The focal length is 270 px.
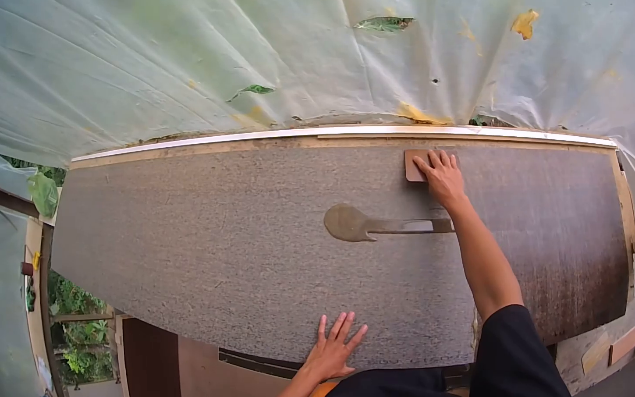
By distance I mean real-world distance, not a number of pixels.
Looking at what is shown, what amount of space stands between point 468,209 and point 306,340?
454 millimetres

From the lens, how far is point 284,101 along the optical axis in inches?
24.01

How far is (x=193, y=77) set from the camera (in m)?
0.468

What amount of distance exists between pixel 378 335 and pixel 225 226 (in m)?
0.470

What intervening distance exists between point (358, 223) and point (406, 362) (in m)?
0.349

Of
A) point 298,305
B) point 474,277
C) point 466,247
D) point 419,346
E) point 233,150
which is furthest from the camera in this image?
point 233,150

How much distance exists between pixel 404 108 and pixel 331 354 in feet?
1.912

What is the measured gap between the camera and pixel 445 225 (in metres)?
0.612

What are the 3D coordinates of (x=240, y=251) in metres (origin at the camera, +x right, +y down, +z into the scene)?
(-0.196, 0.135, 0.659)

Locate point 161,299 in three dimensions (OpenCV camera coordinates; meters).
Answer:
(-0.471, 0.302, 0.664)

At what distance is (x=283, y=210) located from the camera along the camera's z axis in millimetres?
670

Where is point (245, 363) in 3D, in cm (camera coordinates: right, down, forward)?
(-43.7, 94.7, 129.9)

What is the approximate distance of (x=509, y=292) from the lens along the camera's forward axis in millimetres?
286

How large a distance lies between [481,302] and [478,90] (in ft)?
1.324

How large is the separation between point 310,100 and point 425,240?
0.417 meters

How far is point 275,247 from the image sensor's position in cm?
64.5

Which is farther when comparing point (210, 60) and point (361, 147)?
point (361, 147)

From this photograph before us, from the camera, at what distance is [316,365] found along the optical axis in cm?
48.4

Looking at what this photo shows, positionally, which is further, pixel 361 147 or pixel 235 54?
pixel 361 147

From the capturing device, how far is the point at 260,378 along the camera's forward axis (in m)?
1.283

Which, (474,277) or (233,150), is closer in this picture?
(474,277)

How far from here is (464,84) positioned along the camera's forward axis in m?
0.434

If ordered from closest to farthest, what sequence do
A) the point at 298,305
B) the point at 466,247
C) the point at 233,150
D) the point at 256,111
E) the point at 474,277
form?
the point at 474,277 → the point at 466,247 → the point at 298,305 → the point at 256,111 → the point at 233,150
